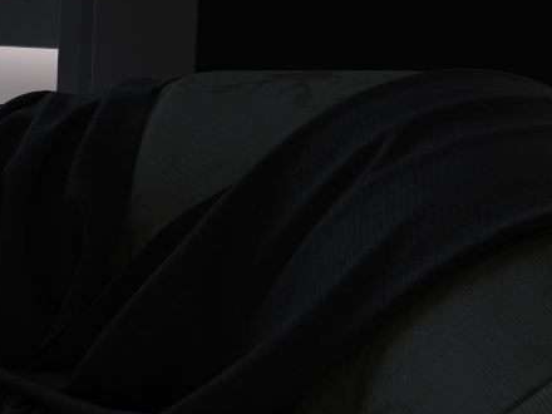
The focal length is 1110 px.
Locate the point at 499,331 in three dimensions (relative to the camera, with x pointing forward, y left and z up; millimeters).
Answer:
(747, -148, -82)

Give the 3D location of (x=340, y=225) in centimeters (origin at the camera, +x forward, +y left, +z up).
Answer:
(98, -6, -2)

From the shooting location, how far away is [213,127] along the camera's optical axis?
4.03 ft

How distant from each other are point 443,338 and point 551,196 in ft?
0.46

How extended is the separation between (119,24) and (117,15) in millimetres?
16

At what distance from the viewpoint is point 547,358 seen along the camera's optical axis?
0.69m

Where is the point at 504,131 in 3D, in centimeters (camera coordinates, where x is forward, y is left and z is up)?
(94, -19, 6)

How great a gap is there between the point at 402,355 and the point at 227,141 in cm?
43

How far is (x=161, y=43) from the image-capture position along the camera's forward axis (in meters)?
1.92

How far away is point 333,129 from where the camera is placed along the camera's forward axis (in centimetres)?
108

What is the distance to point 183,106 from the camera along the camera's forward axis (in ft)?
4.23

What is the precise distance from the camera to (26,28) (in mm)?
1968

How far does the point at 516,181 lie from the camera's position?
2.84 feet

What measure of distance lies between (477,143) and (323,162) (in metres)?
0.18

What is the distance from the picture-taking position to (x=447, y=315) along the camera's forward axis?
0.81 metres

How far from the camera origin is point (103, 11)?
6.23 ft
